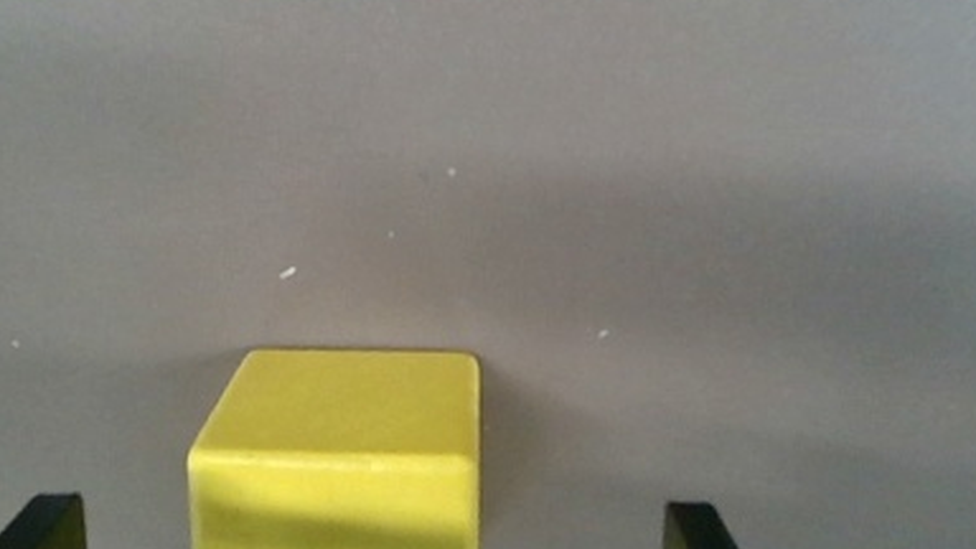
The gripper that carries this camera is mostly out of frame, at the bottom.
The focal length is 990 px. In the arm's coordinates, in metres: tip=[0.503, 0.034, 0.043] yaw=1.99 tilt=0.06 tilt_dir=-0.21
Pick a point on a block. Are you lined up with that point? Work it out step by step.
Block: pixel (334, 524)
Going straight down, the gripper lands at: (385, 518)
Gap right in the image ≈ -0.008 m
Gap up in the image ≈ -0.001 m
Image right, in the arm's axes = (cos(yaw), sin(yaw)) = (cos(1.99), sin(1.99)) = (-0.407, 0.913)
Image up, in the arm's axes = (-sin(yaw), cos(yaw)) = (-0.913, -0.407)
Move = gap right · image right + gap up · image up = -0.008 · (-0.407, 0.913) + (-0.001) · (-0.913, -0.407) = (0.004, -0.007) m
Goal = tip + move = (0.503, 0.034) + (0.004, -0.007) = (0.507, 0.027) m
Distance to move = √(0.004² + (-0.007)²) = 0.008 m
Lined up (within 0.02 m)? 0.008 < 0.02, so yes
